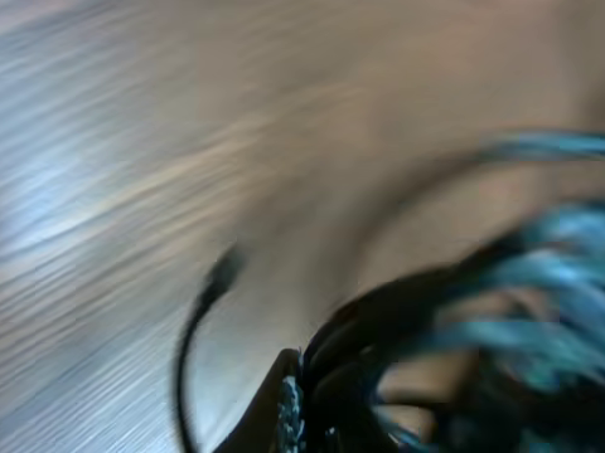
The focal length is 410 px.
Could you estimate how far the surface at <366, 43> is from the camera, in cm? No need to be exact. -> Depth: 38 cm.
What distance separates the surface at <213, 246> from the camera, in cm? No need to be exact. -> 29 cm from the camera.
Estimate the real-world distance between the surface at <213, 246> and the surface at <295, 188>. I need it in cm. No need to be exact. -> Best guess: 8 cm.
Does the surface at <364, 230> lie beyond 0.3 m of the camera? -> Yes
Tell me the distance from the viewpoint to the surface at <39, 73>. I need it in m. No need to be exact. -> It's 0.23 m away.
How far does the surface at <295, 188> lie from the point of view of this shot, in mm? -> Somewhere near 331 mm.
